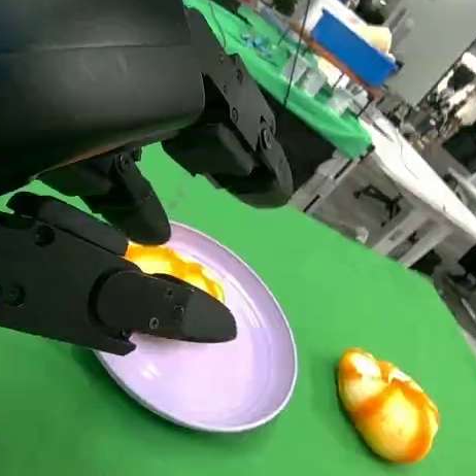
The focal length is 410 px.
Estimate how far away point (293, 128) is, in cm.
101.1
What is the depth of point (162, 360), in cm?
29.5
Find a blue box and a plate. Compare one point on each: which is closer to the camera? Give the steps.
Blue box: at (351, 47), depth ≈ 103.3 cm
Plate: at (237, 389), depth ≈ 31.1 cm
Comparison: 31.1 < 103.3
Answer: plate
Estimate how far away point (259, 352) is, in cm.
35.2
